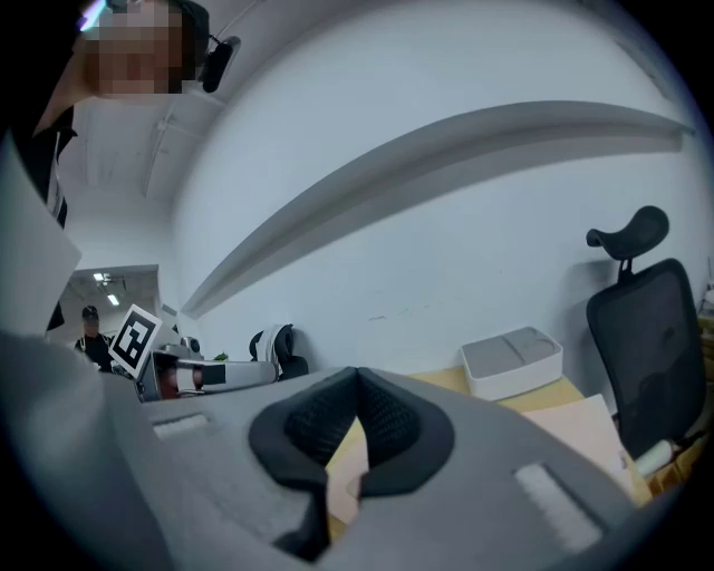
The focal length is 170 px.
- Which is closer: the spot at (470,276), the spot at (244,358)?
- The spot at (470,276) is in front.
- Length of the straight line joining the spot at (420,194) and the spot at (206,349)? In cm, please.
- About 257.8 centimeters, straight-line.
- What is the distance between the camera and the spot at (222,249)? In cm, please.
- It's roughly 81.3 centimeters from the lens.
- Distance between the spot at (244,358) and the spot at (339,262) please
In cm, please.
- I'd say 116.3 centimeters.
